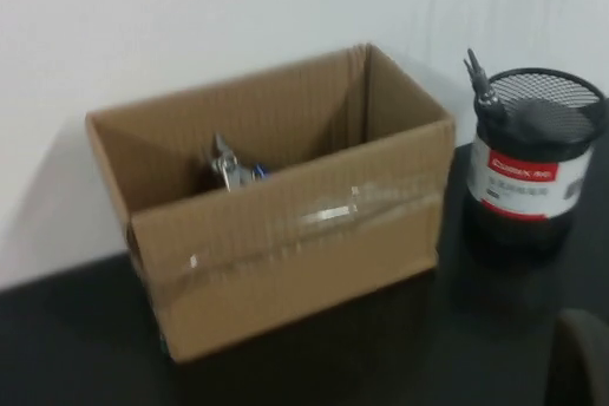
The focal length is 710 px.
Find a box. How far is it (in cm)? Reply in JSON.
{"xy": [306, 251], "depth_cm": 45.3}
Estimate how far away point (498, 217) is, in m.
0.539
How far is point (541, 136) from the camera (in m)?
0.486
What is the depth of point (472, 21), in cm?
56.8
